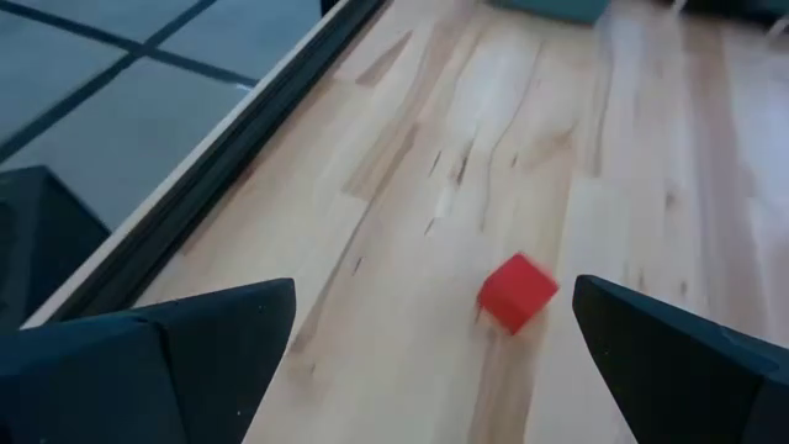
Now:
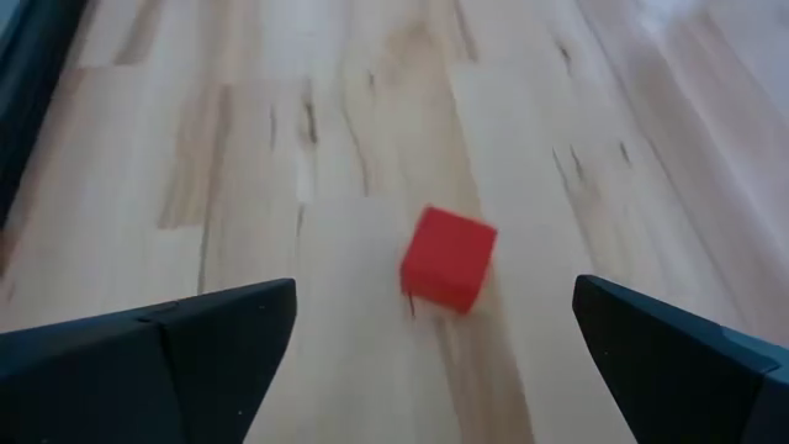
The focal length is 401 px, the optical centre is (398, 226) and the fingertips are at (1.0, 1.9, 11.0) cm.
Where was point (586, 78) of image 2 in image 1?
[679, 225]
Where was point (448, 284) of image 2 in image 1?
[511, 306]
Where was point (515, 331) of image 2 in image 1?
[544, 362]
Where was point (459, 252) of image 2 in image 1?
[527, 288]
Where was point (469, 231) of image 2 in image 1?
[539, 279]
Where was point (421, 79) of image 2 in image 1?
[549, 175]
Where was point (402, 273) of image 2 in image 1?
[483, 288]
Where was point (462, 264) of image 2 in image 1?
[526, 297]
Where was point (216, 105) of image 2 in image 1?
[407, 131]
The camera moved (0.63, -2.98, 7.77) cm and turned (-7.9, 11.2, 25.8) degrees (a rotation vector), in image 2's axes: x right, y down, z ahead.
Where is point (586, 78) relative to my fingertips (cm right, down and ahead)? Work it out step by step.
Same point in image 1: (679, 225)
Lens distortion: small
Corrected for the turn = (679, 225) rotated by (7.9, -11.2, -25.8) degrees = (546, 77)
Shift in x = 546 - 586 = -40 px
Pixels from centre = 546 - 398 = 148 px
Depth = (focal length · move right - pixels from centre · move ahead) / shift = (401 · 0.63 - 148 · 7.77) / (-40) = (252.63 - 1149.96) / (-40) = -897.33 / (-40) = 22.4 cm
Right of the camera = (x - centre x) · depth / focal length = (586 - 398) · 22.4 / 401 = 10.5 cm
Down from the camera = (y - centre y) · depth / focal length = (78 - 226) · 22.4 / 401 = -8.3 cm
Offset = (right, down, depth) - fingertips = (10.5, -8.3, 22.4) - (1.0, 1.9, 11.0) = (9.5, -10.2, 11.4) cm
Would the fingertips close on that exact spot? no
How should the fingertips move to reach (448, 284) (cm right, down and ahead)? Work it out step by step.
Same point in image 1: (511, 306)
Lens distortion: small
Corrected for the turn = (511, 306) rotated by (7.9, -11.2, -25.8) degrees = (442, 212)
Shift in y = 212 - 284 = -72 px
Pixels from centre = 212 - 226 = -14 px
Depth = (focal length · move down - pixels from centre · move ahead) / shift = (401 · (-2.98) - (-14) · 7.77) / (-72) = (-1194.98 - (-108.78)) / (-72) = -1086.2 / (-72) = 15.1 cm
Right of the camera = (x - centre x) · depth / focal length = (448 - 398) · 15.1 / 401 = 1.9 cm
Down from the camera = (y - centre y) · depth / focal length = (284 - 226) · 15.1 / 401 = 2.2 cm
Offset = (right, down, depth) - fingertips = (1.9, 2.2, 15.1) - (1.0, 1.9, 11.0) = (0.9, 0.3, 4.1) cm
Would the fingertips close on that exact spot? no
